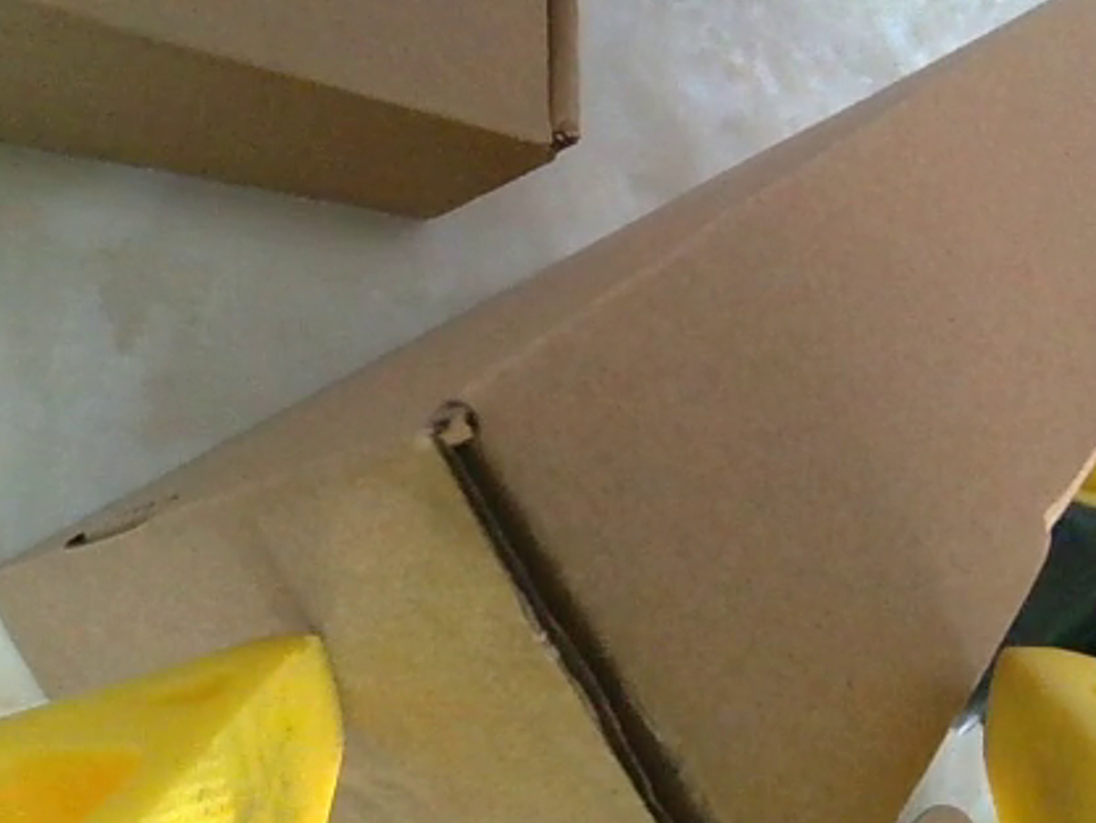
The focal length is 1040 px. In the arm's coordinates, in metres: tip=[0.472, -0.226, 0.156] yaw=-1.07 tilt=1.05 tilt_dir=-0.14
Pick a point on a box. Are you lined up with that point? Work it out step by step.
Box: pixel (663, 548)
Where the gripper would land if it went straight down: (664, 696)
Gap right in the picture ≈ -0.014 m
Gap up in the picture ≈ 0.011 m
Picture right, in the arm's axes = (cos(yaw), sin(yaw)) = (cos(-1.07), sin(-1.07)) = (0.480, -0.877)
Picture up, in the arm's axes = (-sin(yaw), cos(yaw)) = (0.877, 0.480)
Move = gap right × picture right + gap up × picture up = -0.014 × (0.480, -0.877) + 0.011 × (0.877, 0.480) = (0.003, 0.018) m
New position = tip + move = (0.472, -0.226) + (0.003, 0.018) = (0.475, -0.208) m
Length of the move = √(0.003² + 0.018²) = 0.018 m
Lined up (within 0.02 m)? 0.018 < 0.02, so yes
